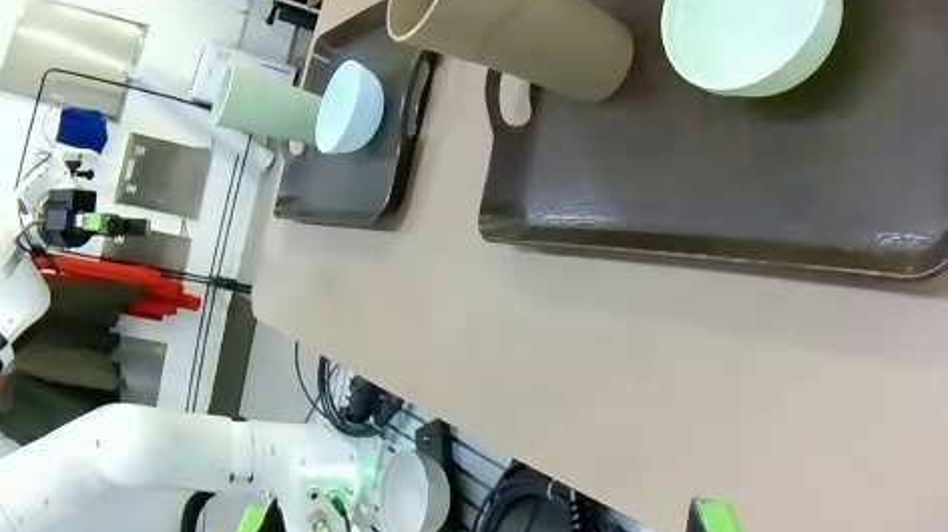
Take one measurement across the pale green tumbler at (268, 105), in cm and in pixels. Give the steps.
Actual span ≈ 8.0 cm
Endpoints: (261, 136), (275, 77)
Apparent span = sqrt((275 - 261)^2 + (136 - 77)^2) = 61 px
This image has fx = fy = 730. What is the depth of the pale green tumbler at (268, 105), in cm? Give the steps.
Depth = focal length * actual span / apparent span = 730 * 8.0 / 61 = 95.7 cm
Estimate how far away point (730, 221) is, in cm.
41.1
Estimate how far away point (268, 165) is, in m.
4.625
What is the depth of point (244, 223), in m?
4.601
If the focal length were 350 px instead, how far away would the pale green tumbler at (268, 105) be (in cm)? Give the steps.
Depth = focal length * actual span / apparent span = 350 * 8.0 / 61 = 45.9 cm
